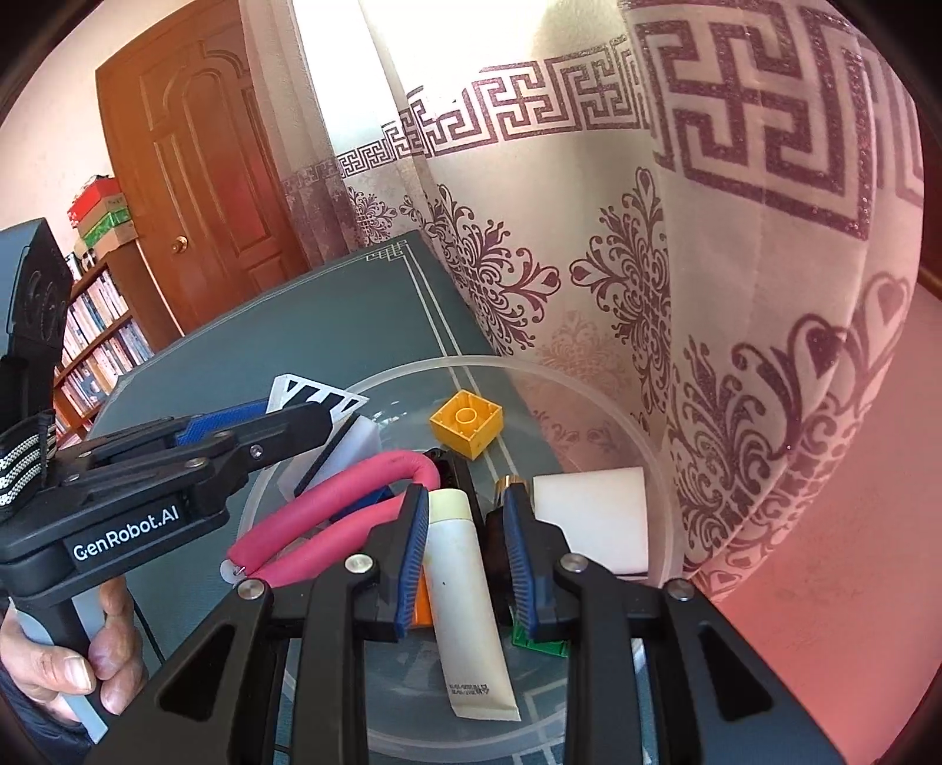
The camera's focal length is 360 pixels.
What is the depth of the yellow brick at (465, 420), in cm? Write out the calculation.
True size: about 3.8 cm
Opposite edges: (445, 402), (491, 442)
Size in the image = sqrt((491 - 445)^2 + (442 - 402)^2) = 61 px
Distance = focal length * true size / size in the image = 360 * 3.8 / 61 = 22.4 cm
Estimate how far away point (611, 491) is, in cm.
14.8
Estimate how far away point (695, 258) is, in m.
0.076
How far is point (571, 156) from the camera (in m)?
0.167
